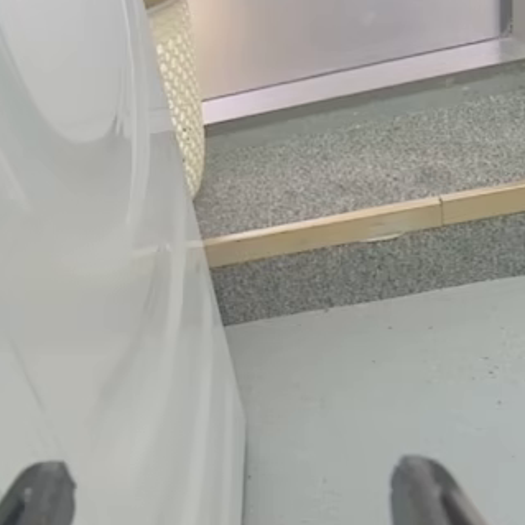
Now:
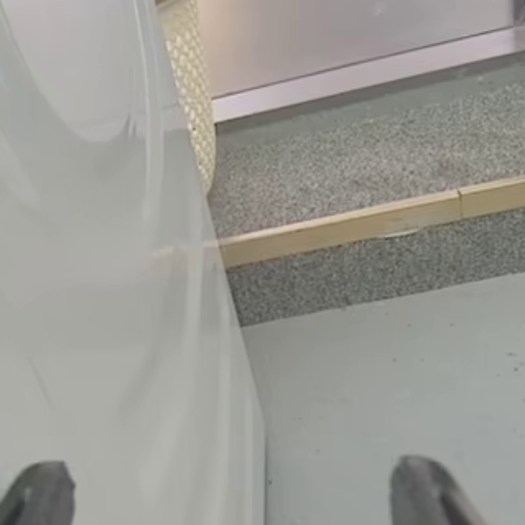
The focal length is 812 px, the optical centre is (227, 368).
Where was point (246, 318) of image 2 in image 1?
[229, 317]
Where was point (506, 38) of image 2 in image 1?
[491, 49]
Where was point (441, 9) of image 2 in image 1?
[429, 19]
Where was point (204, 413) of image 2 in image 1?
[184, 407]
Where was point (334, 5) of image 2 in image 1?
[324, 13]
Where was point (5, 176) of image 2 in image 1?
out of view
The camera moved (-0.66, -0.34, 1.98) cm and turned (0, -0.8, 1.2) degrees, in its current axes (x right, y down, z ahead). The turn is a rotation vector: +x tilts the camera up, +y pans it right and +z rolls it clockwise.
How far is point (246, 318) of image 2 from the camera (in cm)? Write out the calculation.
In image 1: (229, 317)
Lens distortion: small
Corrected for the turn = (229, 317) rotated by (0, 0.8, -1.2) degrees = (239, 317)
Disparity in x = 239 - 246 = -7 px, too small to triangulate
Depth by eye: about 97.3 cm
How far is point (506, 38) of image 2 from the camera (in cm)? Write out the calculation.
In image 1: (491, 49)
Lens distortion: small
Corrected for the turn = (491, 49) rotated by (0, 0.8, -1.2) degrees = (497, 42)
Disparity in x = 497 - 506 = -9 px, too small to triangulate
Depth by eye: about 106.6 cm
